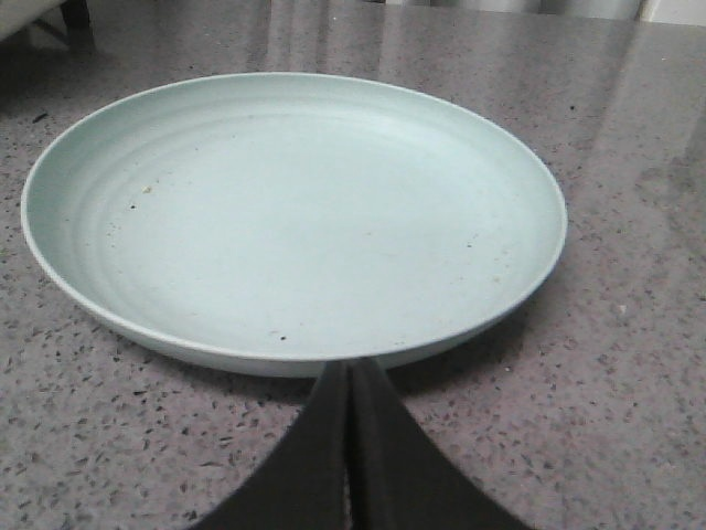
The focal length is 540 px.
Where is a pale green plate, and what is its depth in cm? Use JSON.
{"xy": [292, 209], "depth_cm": 23.7}
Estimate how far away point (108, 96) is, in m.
0.322
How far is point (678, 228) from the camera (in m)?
0.253
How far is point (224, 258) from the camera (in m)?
0.207
